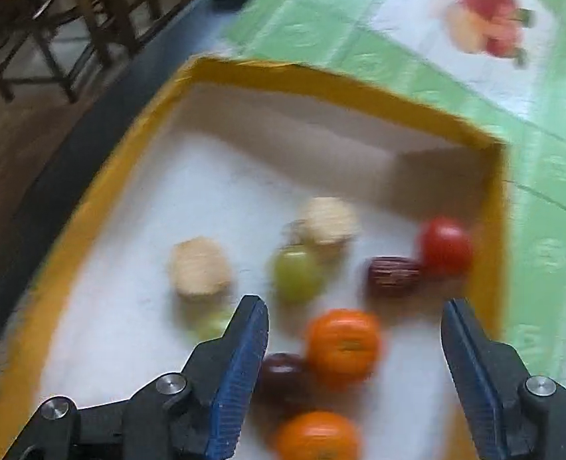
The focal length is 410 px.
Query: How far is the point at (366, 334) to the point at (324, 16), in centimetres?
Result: 21.6 centimetres
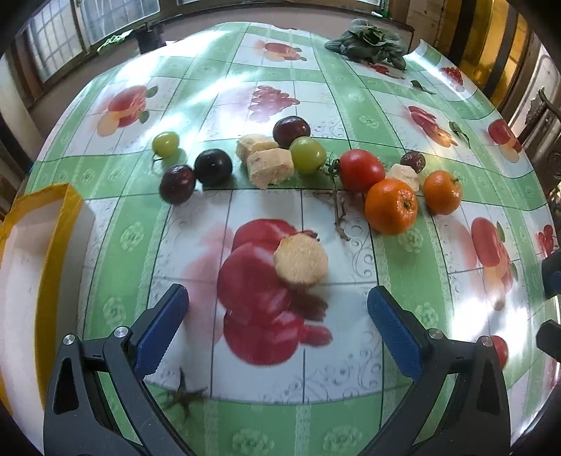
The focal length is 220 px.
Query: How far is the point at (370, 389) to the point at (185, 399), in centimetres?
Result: 10.4 centimetres
